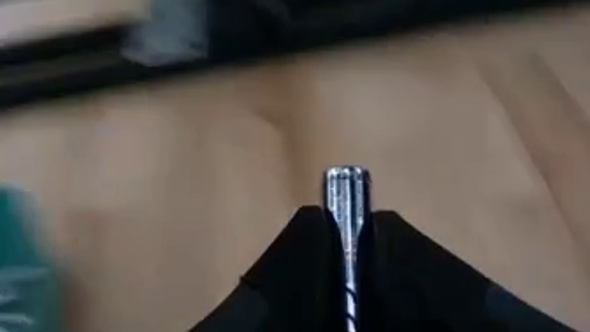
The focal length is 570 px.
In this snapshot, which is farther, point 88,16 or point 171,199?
point 88,16

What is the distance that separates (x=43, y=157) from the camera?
40.6 centimetres

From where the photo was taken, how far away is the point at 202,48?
1.419 ft

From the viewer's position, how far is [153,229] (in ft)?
1.136

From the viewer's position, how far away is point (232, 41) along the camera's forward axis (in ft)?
1.406

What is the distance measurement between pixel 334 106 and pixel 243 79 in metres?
0.079

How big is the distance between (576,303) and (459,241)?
0.062 metres

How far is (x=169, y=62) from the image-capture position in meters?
0.430

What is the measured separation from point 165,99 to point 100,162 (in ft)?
0.230

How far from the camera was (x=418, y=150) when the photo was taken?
0.357 meters

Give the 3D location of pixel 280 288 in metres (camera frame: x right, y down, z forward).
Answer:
(-0.002, 0.015, 0.073)

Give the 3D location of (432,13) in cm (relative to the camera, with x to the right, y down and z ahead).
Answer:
(10.6, -11.8, 43.4)

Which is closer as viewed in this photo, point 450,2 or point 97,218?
point 97,218

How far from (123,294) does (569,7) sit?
0.379 m

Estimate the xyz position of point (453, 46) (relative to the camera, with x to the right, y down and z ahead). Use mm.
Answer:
(118, -89, 420)

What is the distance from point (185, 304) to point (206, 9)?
0.719 ft

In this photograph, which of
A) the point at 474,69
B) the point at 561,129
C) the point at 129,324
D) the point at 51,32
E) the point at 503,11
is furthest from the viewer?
the point at 51,32

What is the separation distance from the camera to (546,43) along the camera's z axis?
408 mm

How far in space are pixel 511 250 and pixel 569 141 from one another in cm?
9.1

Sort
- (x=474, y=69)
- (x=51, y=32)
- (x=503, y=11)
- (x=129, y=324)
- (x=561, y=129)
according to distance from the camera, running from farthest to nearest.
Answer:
(x=51, y=32), (x=503, y=11), (x=474, y=69), (x=561, y=129), (x=129, y=324)

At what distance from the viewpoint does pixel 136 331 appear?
0.301 meters

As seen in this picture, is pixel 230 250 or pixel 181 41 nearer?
pixel 230 250

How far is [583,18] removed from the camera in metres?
0.420
